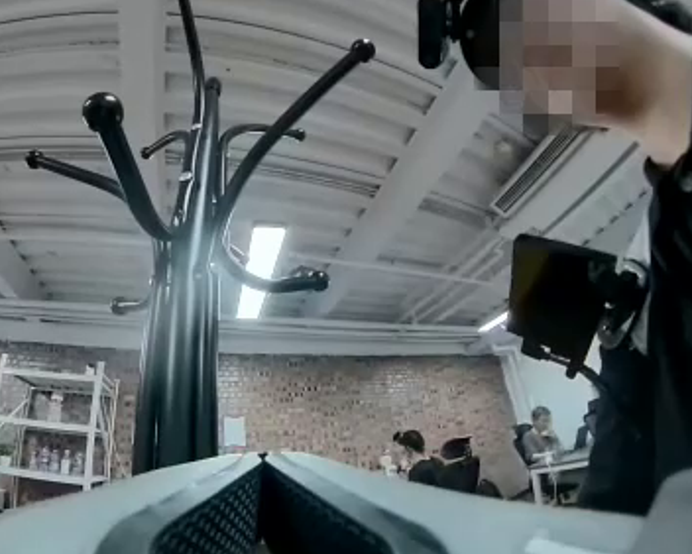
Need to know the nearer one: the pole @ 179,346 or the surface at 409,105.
The pole @ 179,346.

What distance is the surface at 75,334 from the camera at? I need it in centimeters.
Roughly 235.9 cm.

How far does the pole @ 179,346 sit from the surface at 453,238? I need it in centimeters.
Roughly 326.7 cm.

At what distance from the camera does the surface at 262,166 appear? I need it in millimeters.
Roughly 2008 mm.

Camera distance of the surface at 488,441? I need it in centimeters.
Roughly 405.1 cm.

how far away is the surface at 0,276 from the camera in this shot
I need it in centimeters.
Roughly 155.3 cm.

